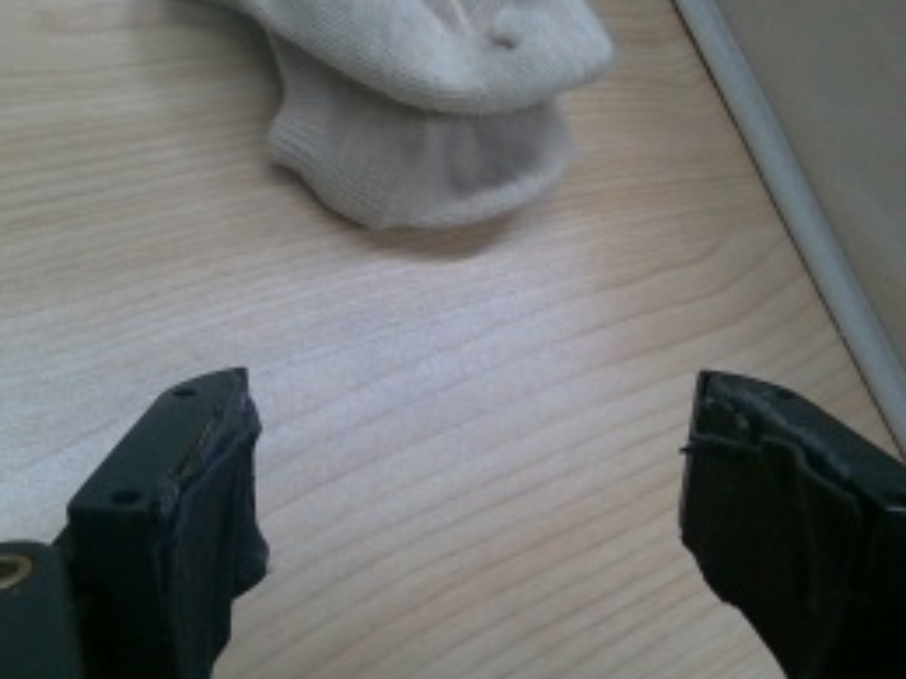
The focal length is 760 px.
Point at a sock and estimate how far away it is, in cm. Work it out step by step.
Position in the image: (404, 166)
Opposite edges: (276, 120), (548, 186)
Size in the image = √((548 − 276)² + (186 − 120)²) = 280 px
True size ≈ 6.2 cm
Distance = focal length × true size / size in the image = 760 × 6.2 / 280 = 16.8 cm
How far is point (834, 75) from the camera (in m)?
0.191
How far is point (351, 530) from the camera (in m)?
0.152
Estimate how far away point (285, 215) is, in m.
0.169
